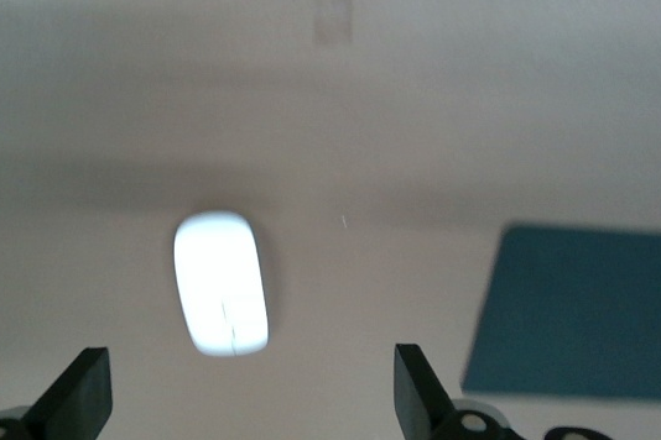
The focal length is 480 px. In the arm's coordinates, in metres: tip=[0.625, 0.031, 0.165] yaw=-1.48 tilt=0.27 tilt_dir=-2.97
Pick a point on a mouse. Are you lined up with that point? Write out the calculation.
Mouse: pixel (216, 255)
Spot straight below the gripper: (263, 174)
Offset right in the image: about -0.035 m
Offset up in the image: about -0.053 m
Image right, in the arm's axes = (cos(yaw), sin(yaw)) = (cos(-1.48), sin(-1.48)) = (0.091, -0.996)
Image up, in the arm's axes = (-sin(yaw), cos(yaw)) = (0.996, 0.091)
Move = offset right * image right + offset up * image up = -0.035 * (0.091, -0.996) + (-0.053) * (0.996, 0.091) = (-0.056, 0.030) m
Goal = tip + move = (0.625, 0.031) + (-0.056, 0.030) = (0.569, 0.061) m
Length of the move = sqrt((-0.056)^2 + 0.030^2) = 0.064 m
Lined up (within 0.02 m)? 0.064 >= 0.02, so no
